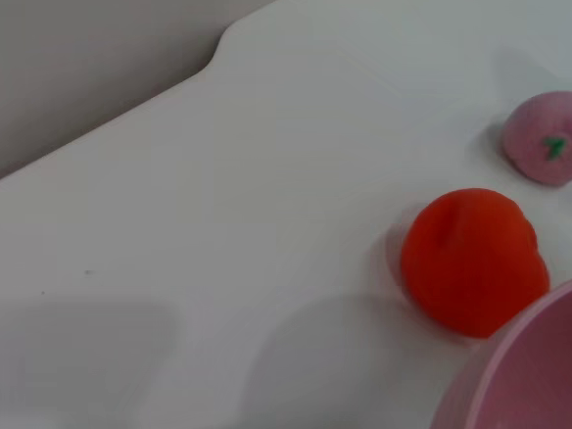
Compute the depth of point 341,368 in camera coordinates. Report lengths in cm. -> I'd say 31.9 cm.
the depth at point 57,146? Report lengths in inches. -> Estimated at 15.6 in.
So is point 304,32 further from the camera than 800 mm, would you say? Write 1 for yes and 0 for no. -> 0
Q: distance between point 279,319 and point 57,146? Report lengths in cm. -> It's about 19.4 cm.
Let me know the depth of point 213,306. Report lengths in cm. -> About 32.3 cm.
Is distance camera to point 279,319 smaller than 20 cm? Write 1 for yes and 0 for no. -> 0
